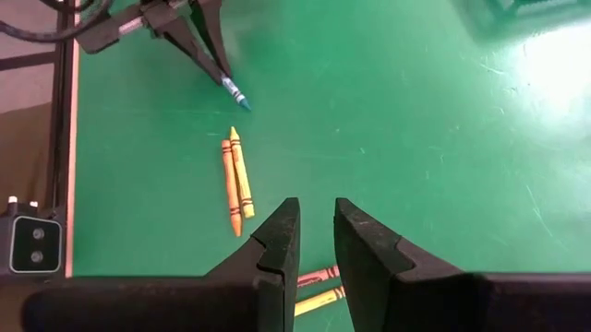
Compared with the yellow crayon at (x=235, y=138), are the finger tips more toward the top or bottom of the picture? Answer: The finger tips are nearer the bottom of the picture than the yellow crayon at (x=235, y=138).
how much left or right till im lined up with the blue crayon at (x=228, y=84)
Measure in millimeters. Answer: 77 millimeters left, more or less.
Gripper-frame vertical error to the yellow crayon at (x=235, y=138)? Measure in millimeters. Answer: Move the gripper 25 millimeters down.
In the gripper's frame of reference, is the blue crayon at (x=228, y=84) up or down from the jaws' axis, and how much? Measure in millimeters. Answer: Move the gripper 24 millimeters up.
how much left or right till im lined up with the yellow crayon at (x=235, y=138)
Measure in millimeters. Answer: 68 millimeters left, more or less.
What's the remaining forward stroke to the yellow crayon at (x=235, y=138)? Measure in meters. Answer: That'd be 0.187 meters.
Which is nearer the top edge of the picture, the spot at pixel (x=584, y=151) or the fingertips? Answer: The spot at pixel (x=584, y=151) is closer to the top edge than the fingertips.
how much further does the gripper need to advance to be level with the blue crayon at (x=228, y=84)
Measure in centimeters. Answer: Approximately 22.1 centimeters.
